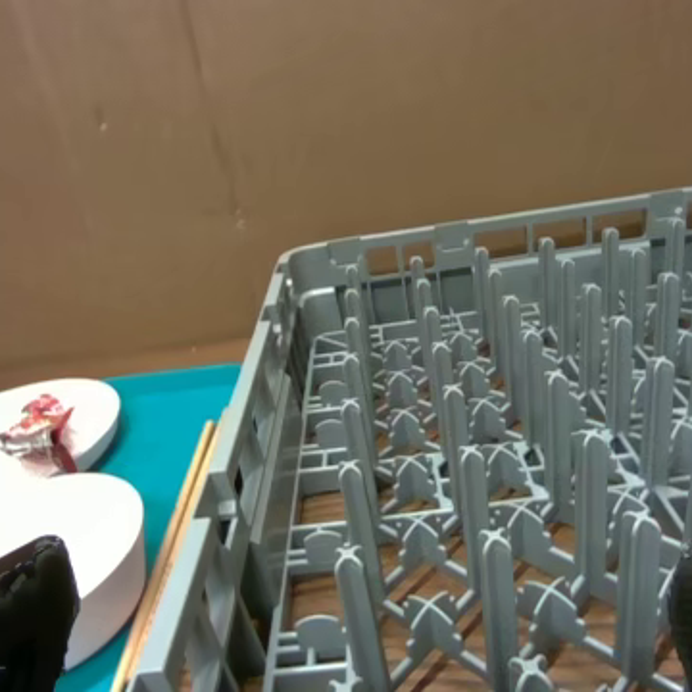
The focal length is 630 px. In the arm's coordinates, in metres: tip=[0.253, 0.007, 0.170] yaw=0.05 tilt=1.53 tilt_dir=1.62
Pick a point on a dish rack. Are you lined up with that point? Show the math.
Dish rack: pixel (627, 479)
Going straight down, the gripper lands: below the image
Gap right in the image: about 0.118 m
Gap up in the image: about 0.205 m
Image right, in the arm's axes = (cos(yaw), sin(yaw)) = (cos(0.05), sin(0.05)) = (0.999, 0.050)
Image up, in the arm's axes = (-sin(yaw), cos(yaw)) = (-0.050, 0.999)
Move = gap right * image right + gap up * image up = 0.118 * (0.999, 0.050) + 0.205 * (-0.050, 0.999) = (0.108, 0.211) m
New position = tip + move = (0.253, 0.007) + (0.108, 0.211) = (0.361, 0.218) m
Distance to move = sqrt(0.108^2 + 0.211^2) = 0.237 m
Lined up (within 0.02 m)? 0.237 >= 0.02, so no
